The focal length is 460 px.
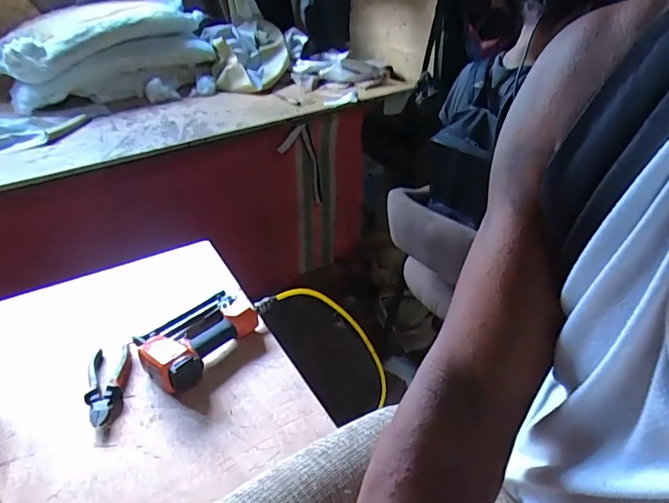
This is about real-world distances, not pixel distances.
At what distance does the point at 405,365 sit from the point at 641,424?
53.68 inches

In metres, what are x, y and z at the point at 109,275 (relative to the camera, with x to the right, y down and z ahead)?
(-0.498, 0.053, 1.012)

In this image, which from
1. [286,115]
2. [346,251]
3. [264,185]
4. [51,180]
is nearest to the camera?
[51,180]

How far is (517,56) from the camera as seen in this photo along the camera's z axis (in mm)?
1054

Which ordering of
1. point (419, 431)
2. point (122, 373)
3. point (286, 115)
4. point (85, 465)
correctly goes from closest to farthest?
1. point (419, 431)
2. point (85, 465)
3. point (122, 373)
4. point (286, 115)

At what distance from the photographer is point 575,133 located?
24.3 centimetres

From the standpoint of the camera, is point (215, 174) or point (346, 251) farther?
point (346, 251)

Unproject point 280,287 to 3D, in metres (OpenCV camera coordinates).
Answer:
(-0.245, 0.161, 2.051)

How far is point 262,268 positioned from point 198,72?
856 mm

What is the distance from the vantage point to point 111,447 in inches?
25.40

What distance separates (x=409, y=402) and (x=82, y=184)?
51.64 inches

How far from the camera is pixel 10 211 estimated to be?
1284mm

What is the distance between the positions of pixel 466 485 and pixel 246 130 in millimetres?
1344

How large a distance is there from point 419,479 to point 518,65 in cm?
97.3

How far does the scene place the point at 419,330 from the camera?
1706 mm

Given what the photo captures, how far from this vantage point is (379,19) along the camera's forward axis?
5.841 ft

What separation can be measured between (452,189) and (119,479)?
95.3 centimetres

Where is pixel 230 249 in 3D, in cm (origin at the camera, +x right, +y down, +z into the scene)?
(-42.0, -1.0, 184.8)

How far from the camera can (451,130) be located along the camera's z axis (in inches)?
43.66

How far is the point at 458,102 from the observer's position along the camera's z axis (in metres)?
1.166

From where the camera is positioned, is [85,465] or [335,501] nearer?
[335,501]

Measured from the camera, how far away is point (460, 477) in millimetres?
331

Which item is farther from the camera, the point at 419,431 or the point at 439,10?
the point at 439,10
